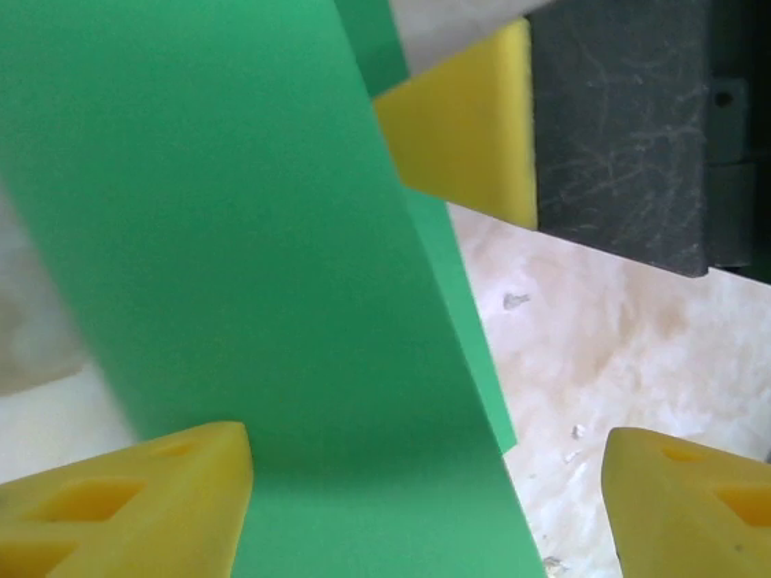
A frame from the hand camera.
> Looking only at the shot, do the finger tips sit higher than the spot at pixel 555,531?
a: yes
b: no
a: yes
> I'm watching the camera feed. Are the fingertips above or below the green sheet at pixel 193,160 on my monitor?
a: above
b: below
b: below
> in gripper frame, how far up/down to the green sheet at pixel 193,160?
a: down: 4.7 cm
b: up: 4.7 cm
b: up: 4.7 cm
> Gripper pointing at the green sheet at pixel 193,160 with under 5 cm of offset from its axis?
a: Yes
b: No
b: No
